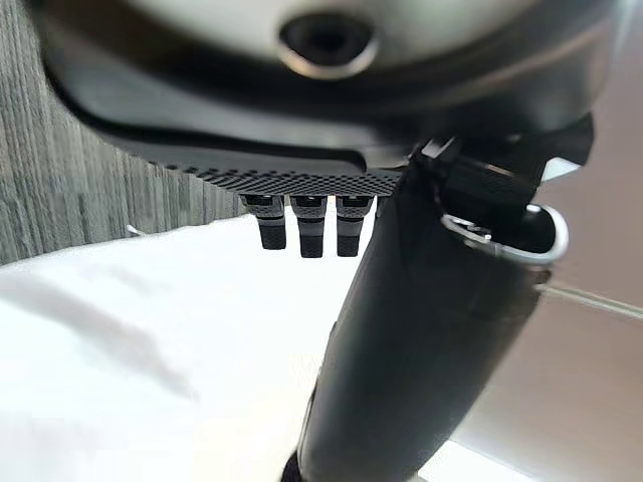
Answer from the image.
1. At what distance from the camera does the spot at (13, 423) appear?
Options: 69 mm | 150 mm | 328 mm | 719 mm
150 mm
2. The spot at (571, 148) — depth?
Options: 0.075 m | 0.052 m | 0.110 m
0.052 m
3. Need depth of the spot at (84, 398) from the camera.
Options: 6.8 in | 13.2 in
6.8 in
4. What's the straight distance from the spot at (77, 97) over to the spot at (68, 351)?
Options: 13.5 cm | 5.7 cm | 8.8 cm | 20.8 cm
20.8 cm
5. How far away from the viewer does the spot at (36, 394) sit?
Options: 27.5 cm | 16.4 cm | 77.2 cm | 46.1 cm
16.4 cm
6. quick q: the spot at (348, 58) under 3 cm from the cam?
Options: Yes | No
No
